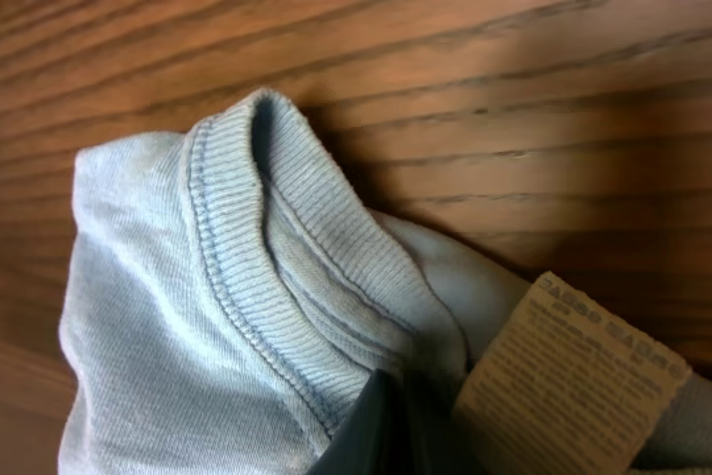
> State the gripper-frame displacement from the fingertips to the grey garment at pixel 255,290. (Unit: metres)
Left by 0.033 m, up by 0.019 m, forward by 0.012 m
